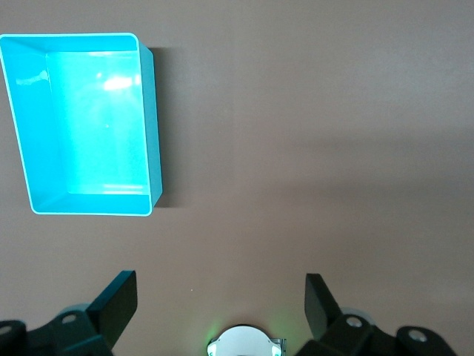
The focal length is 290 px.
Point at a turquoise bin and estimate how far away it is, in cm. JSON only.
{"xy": [81, 89], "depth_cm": 59.0}
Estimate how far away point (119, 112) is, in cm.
59.9
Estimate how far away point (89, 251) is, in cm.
68.5
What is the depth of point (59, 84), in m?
0.589
